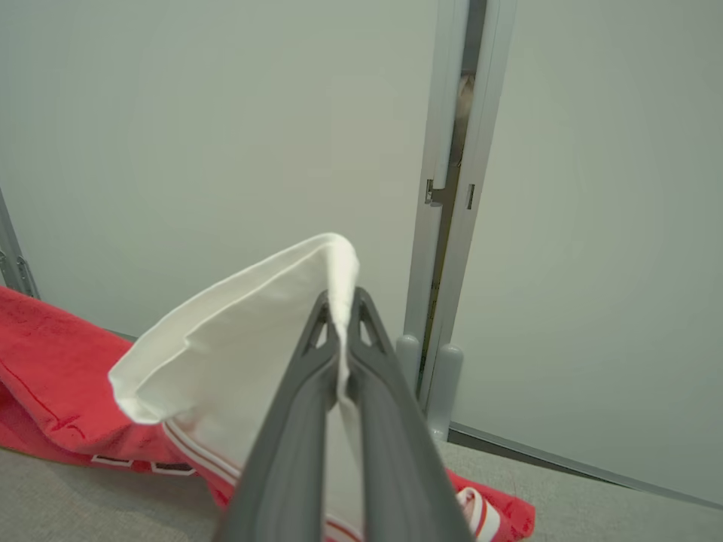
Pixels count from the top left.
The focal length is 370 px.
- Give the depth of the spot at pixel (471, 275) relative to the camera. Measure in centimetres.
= 56.6
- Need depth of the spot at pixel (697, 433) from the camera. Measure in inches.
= 21.7
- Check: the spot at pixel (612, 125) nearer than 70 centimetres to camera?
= Yes
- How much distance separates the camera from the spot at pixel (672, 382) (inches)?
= 21.1
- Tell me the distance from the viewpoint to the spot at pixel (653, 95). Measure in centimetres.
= 42.7
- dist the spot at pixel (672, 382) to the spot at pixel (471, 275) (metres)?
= 0.307
